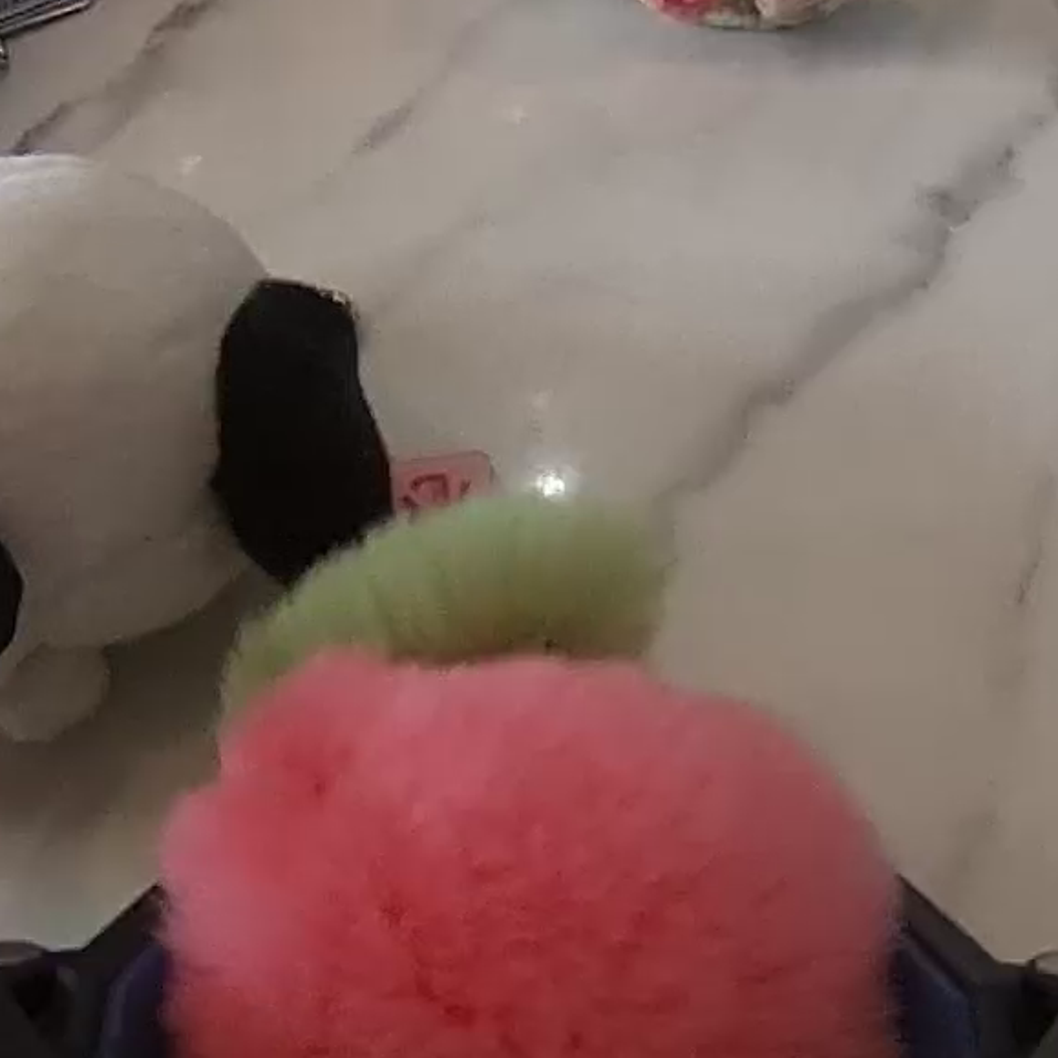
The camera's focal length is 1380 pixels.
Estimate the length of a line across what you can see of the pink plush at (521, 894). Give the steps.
Physical size ≈ 6.1 cm
Edges: (164, 919), (889, 869)
Size in pixels = √((889 - 164)² + (919 - 869)²) = 727 px
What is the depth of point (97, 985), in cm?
9.7
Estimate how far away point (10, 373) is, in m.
0.154
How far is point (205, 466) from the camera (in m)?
0.173
